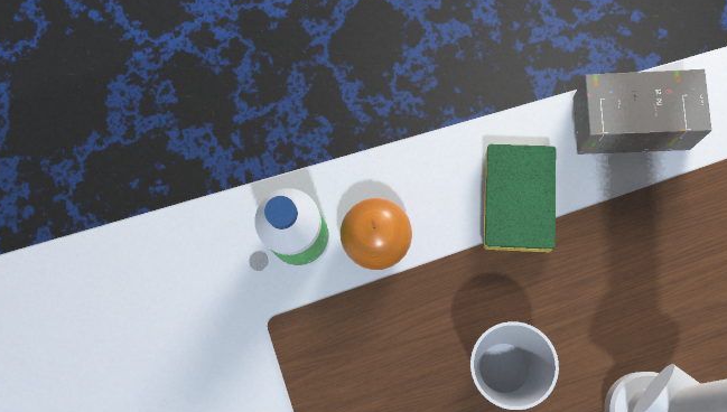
the surface at 693,106 depth value:
34.8 inches
the bottle at 292,227–the box at 641,111 distance:
14.7 inches
the box at 641,111 camera range:
34.9 inches
the cup at 514,365 z-depth:
35.7 inches
sensor-to-bottle at 292,227 distance:
32.6 inches
the sponge at 520,198 distance from lens:
36.3 inches
